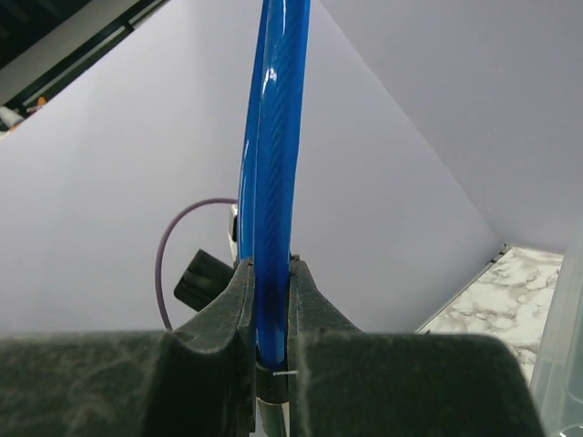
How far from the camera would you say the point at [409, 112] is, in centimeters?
about 84.9 centimetres
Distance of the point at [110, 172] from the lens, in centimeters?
about 75.9 centimetres
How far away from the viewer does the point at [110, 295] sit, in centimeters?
about 78.4 centimetres
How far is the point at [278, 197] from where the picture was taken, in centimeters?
about 10.8 centimetres
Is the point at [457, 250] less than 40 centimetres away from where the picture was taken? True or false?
false
